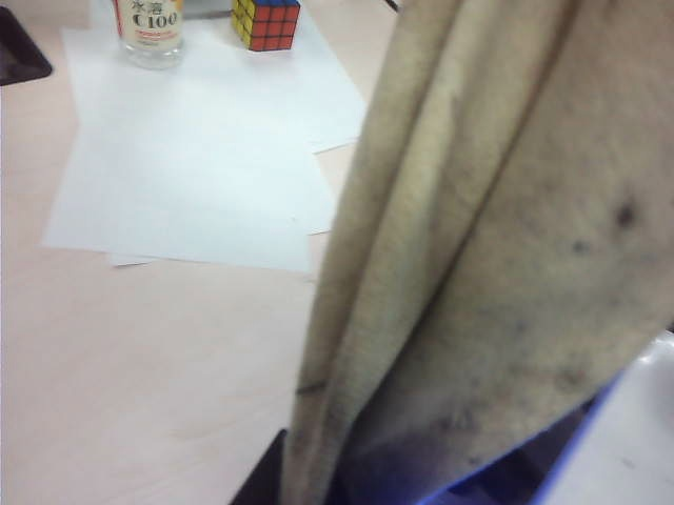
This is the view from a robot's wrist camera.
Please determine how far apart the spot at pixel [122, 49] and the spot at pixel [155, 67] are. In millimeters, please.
37 millimeters
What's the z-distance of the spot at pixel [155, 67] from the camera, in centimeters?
45.4 centimeters
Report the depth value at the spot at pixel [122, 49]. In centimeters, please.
45.6 centimeters
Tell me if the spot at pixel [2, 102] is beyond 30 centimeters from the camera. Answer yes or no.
yes
